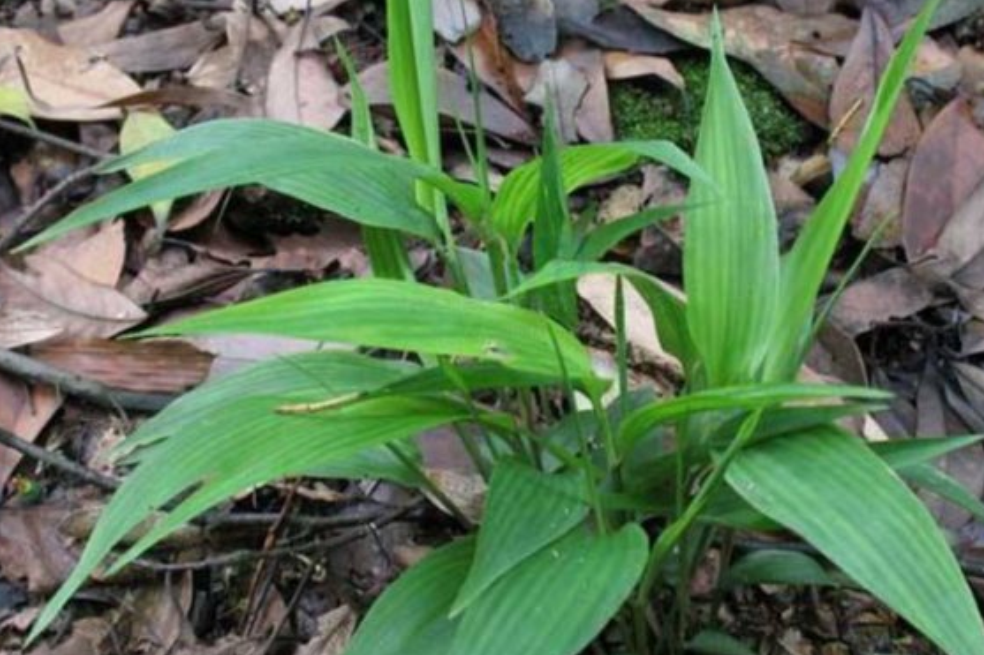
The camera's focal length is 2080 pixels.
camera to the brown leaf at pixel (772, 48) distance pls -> 119.0 cm
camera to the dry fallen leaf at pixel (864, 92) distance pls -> 115.9 cm
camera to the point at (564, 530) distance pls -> 83.3 cm
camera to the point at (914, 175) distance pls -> 111.4 cm
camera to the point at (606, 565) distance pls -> 81.8 cm
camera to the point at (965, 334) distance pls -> 106.4 cm
